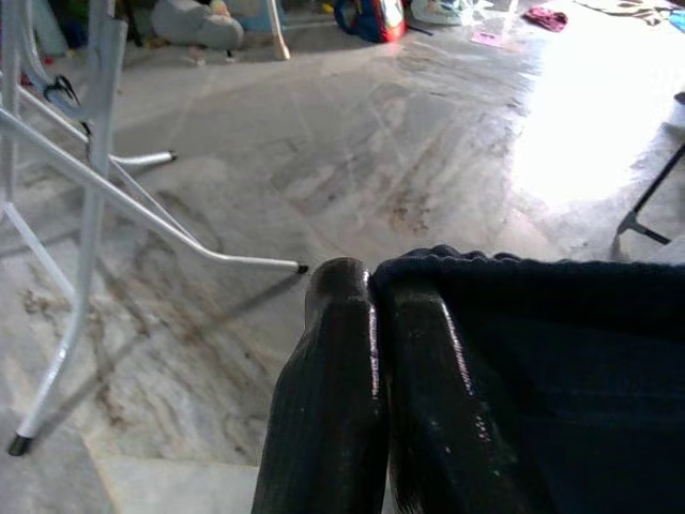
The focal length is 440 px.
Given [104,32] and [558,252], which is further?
[558,252]

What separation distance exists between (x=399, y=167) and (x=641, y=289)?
1.277m

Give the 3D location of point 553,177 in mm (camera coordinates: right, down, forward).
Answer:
(643, -250, 1375)

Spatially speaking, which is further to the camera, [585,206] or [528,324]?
[585,206]

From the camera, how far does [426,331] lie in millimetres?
67

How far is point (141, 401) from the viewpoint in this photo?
814 mm

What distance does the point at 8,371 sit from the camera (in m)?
0.829

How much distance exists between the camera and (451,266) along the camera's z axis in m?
0.084

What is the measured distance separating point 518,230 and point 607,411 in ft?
3.848

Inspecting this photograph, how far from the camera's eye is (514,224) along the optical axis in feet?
3.968

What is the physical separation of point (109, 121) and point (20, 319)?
1.762 ft

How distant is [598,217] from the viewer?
127.0cm

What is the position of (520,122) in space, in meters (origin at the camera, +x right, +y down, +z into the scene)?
(0.617, -0.483, 1.575)

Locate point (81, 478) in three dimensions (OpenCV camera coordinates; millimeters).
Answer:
(-447, 369, 726)

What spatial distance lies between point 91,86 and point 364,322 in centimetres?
70.6

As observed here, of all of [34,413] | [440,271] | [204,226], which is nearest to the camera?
[440,271]

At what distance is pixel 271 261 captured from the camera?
96.0 centimetres

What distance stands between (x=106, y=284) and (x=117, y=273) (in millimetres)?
34

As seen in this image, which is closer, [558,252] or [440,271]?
[440,271]

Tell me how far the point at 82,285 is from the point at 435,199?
0.887 meters

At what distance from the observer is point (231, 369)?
0.866 metres

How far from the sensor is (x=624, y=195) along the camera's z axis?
1355 millimetres

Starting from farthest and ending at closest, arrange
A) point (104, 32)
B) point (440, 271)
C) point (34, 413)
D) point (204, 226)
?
point (204, 226)
point (34, 413)
point (104, 32)
point (440, 271)
